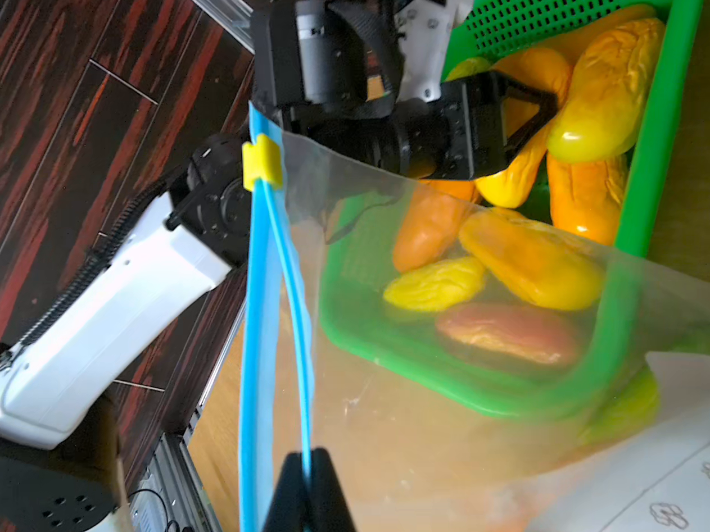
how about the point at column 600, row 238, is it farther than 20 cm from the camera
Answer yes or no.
yes
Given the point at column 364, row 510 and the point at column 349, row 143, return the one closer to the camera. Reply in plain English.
The point at column 349, row 143 is in front.
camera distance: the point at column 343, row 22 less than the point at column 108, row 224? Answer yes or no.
yes
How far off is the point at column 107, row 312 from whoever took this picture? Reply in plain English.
It's 22.2 cm away.
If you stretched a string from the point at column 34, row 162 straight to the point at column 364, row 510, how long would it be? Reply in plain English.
62.8 cm or so.
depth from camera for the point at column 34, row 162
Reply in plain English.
Depth: 50.6 cm.
